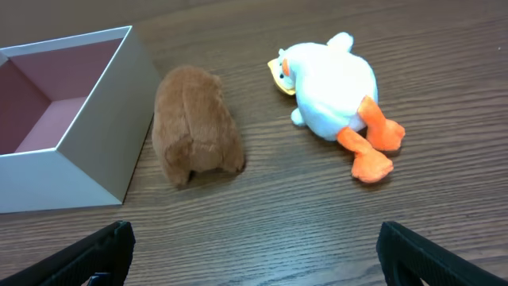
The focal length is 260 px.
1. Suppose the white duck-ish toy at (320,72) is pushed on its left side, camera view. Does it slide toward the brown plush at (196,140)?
no
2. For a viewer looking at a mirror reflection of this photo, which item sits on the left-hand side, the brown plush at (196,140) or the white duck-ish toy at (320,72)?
the white duck-ish toy
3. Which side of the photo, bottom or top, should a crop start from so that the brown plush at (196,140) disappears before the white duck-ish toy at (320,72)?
bottom
